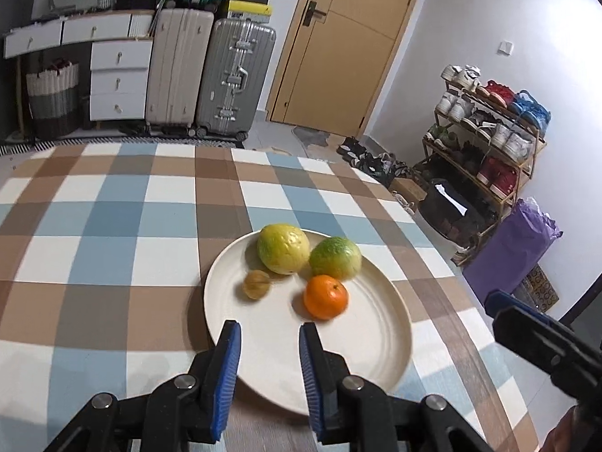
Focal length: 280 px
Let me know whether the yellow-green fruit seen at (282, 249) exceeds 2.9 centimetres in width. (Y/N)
Y

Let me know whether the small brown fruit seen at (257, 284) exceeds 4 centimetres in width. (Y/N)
N

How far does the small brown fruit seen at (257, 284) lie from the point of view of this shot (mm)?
235 millimetres

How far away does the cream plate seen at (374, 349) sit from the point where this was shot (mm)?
244 millimetres

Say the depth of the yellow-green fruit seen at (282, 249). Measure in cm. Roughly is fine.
25 centimetres

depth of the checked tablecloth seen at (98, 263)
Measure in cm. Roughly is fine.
23 centimetres

